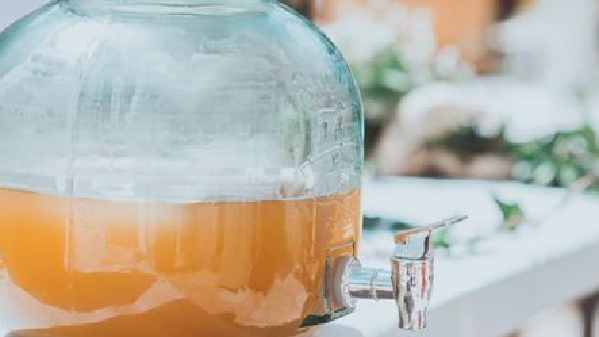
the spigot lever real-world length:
3.2 inches
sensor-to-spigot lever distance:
43.9 inches
